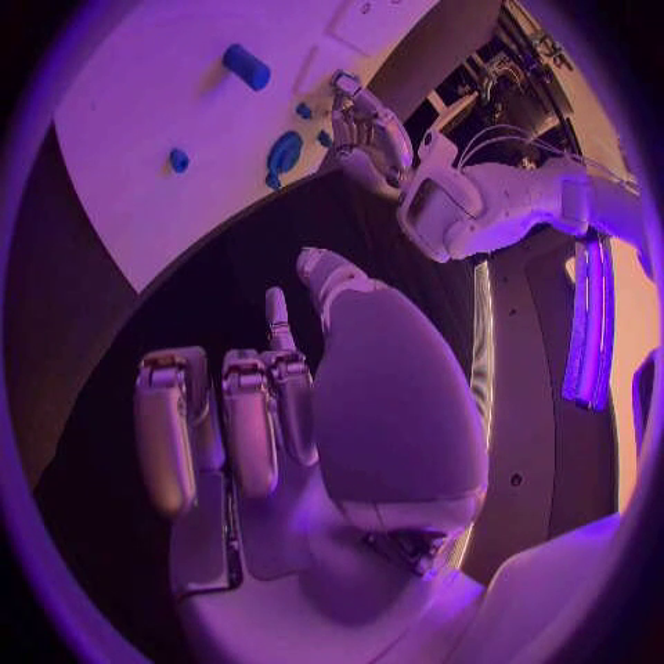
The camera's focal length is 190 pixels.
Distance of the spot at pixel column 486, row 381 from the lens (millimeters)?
1273 millimeters.

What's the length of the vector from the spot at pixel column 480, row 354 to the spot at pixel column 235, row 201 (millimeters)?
1999 millimeters.

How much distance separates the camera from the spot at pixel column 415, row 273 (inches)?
45.2 inches.

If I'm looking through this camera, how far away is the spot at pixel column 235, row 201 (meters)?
0.235 meters.

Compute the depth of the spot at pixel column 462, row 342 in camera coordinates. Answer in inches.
53.7 inches.

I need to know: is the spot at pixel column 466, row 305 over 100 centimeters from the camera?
Yes.

